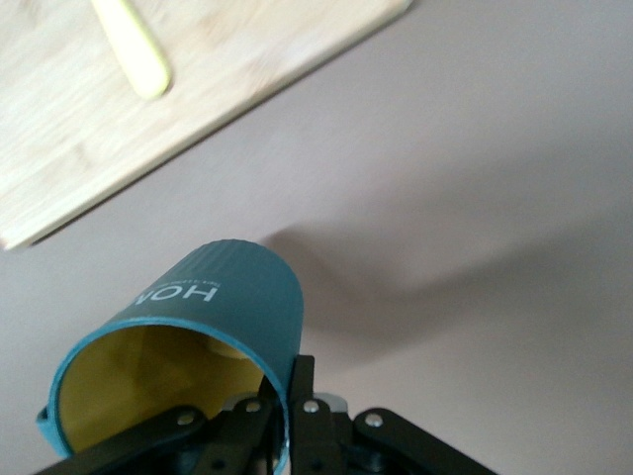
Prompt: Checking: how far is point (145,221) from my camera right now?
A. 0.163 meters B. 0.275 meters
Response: B.

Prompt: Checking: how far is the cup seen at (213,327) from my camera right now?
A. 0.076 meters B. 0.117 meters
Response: B.

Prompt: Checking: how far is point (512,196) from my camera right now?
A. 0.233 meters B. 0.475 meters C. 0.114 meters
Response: A.

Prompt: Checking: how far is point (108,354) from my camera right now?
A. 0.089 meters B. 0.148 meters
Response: B.

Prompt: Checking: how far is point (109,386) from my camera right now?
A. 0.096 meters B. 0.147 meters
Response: B.

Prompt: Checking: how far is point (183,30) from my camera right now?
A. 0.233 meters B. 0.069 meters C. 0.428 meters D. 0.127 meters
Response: A.

